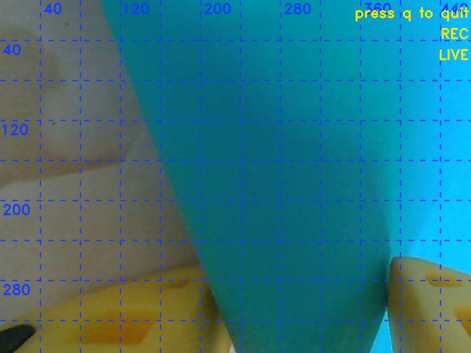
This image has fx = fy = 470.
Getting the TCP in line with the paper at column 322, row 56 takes 0.2 cm to the right and 4.6 cm up.
